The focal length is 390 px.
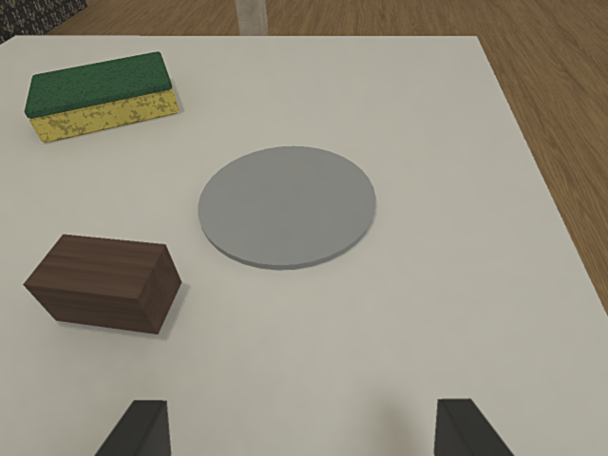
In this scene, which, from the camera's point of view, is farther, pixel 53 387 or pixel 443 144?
pixel 443 144

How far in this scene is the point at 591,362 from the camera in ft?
0.527

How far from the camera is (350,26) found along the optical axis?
2.146 meters

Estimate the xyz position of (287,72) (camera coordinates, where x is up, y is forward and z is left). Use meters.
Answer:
(0.142, 0.358, 0.016)

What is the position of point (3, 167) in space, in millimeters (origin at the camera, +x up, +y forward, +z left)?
(42, 270, 210)

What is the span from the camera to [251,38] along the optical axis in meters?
0.421

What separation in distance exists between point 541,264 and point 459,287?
0.148ft

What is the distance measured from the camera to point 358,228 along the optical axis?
0.212 m

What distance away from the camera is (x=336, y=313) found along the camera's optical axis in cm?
18.0

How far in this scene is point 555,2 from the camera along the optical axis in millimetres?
2275

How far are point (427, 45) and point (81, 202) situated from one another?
341 millimetres

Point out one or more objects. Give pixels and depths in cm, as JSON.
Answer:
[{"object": "sponge", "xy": [100, 96], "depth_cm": 28.2}, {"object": "coaster", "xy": [287, 207], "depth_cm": 22.5}, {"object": "block", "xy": [106, 283], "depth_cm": 16.0}]

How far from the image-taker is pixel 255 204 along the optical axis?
0.228 meters

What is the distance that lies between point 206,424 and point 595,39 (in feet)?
8.012

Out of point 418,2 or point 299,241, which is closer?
point 299,241

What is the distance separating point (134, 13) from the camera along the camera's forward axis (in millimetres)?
2453

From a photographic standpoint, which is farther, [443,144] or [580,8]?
[580,8]
